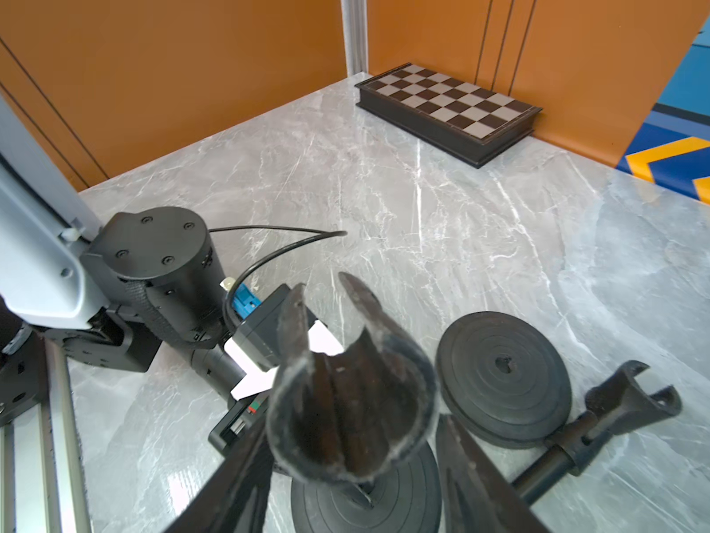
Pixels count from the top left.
How far does the camera sit from the spot at <248, 76>?
24.9 inches.
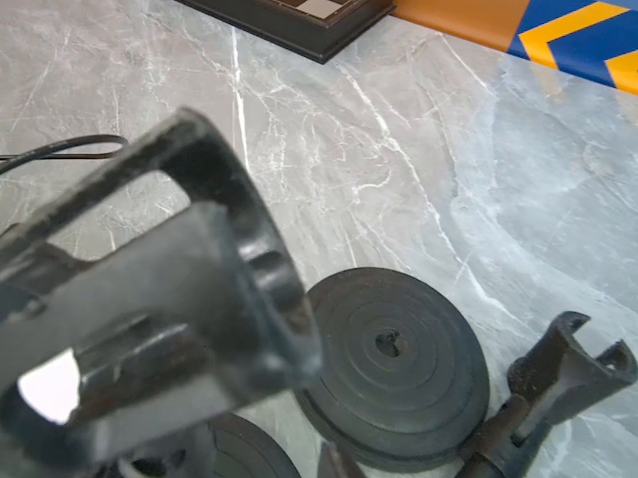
How far does the camera sit from the spot at <572, 342>?
9.9 inches.
